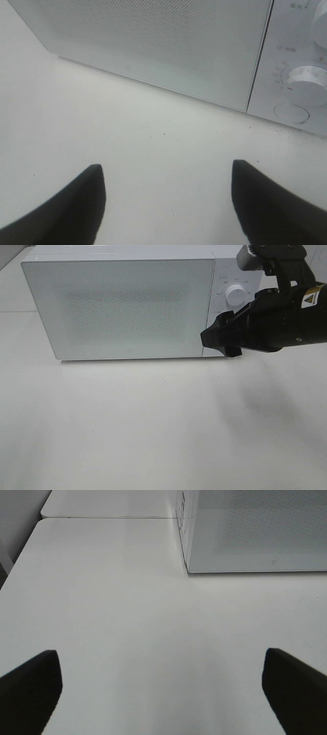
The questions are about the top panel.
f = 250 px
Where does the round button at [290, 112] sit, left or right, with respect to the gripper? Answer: right
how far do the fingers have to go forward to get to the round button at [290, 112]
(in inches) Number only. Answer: 6.2
